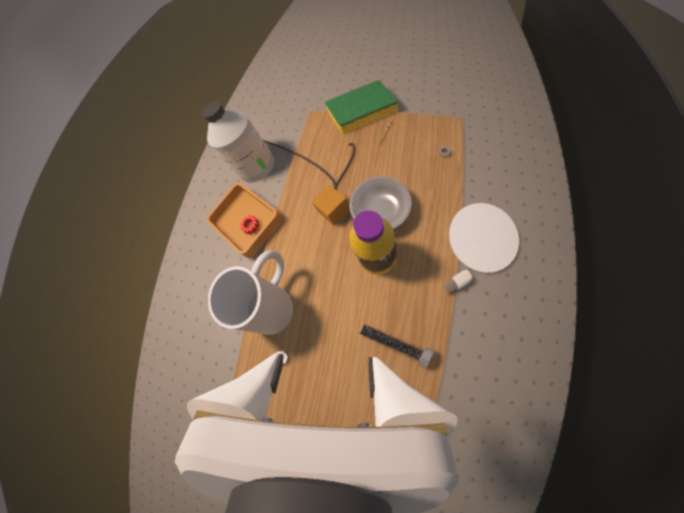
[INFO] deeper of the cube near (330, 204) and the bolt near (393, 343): the cube
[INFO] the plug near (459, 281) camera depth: 34.6 centimeters
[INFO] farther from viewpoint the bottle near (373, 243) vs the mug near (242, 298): the mug
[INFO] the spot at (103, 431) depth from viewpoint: 114.3 centimeters
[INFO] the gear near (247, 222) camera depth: 44.3 centimeters
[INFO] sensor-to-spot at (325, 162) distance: 45.6 centimeters
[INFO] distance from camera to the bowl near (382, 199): 41.1 centimeters
